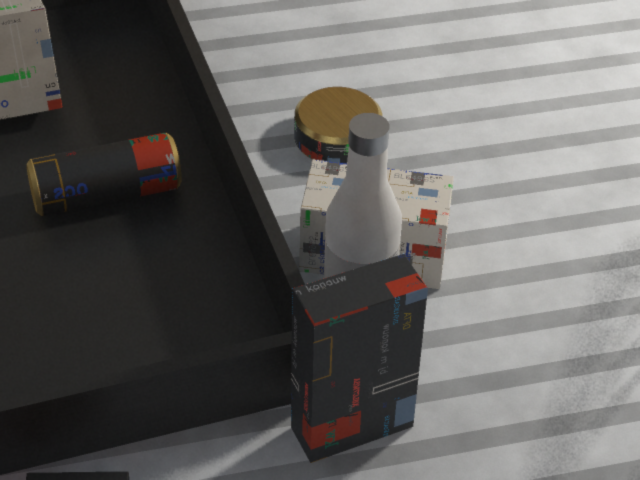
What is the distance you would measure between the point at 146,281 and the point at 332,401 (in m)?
0.254

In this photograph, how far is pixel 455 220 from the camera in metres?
1.339

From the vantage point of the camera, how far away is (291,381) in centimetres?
112.2

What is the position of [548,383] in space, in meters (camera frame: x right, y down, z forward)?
(0.189, 0.119, 1.202)

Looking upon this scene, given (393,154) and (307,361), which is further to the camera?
(393,154)

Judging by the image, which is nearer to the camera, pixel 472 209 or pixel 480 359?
pixel 480 359

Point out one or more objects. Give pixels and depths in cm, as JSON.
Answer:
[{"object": "box", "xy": [356, 356], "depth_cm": 107.0}]

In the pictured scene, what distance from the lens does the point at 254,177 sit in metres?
1.264

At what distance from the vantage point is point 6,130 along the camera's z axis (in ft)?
4.630

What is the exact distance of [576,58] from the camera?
151.7cm

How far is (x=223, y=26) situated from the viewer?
154.3cm

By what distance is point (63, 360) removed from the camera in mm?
1205

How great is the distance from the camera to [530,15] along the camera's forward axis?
5.148ft

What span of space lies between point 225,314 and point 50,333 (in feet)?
0.488

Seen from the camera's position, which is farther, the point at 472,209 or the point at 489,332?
the point at 472,209

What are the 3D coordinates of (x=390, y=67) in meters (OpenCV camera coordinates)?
(0.073, -0.178, 1.499)

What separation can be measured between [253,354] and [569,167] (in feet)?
1.407

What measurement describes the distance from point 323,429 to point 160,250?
10.68 inches
